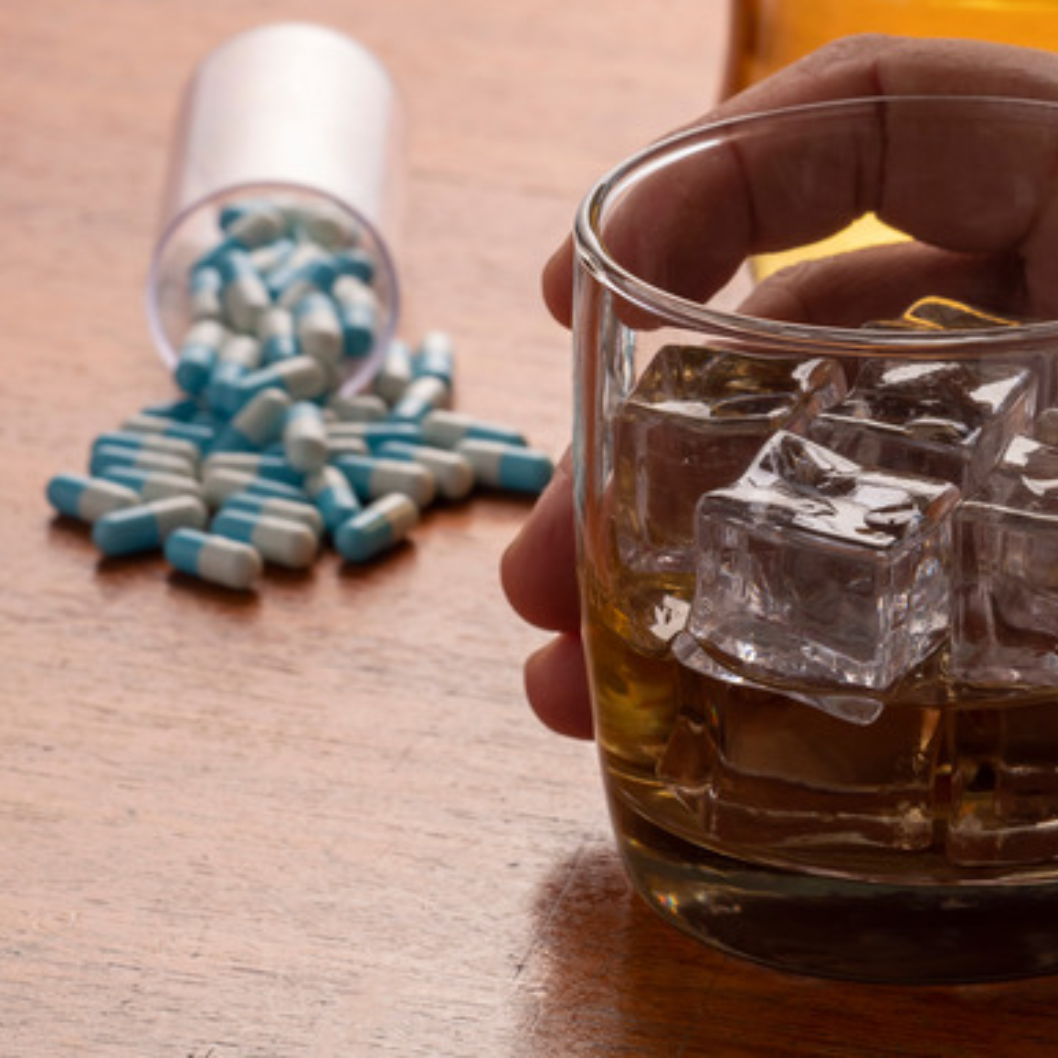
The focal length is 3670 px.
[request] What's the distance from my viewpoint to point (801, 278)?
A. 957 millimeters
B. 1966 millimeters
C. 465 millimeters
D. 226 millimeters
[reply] C. 465 millimeters
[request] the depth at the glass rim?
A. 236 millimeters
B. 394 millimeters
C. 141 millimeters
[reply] B. 394 millimeters
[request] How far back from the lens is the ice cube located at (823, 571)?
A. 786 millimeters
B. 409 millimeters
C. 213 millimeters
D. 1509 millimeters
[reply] B. 409 millimeters
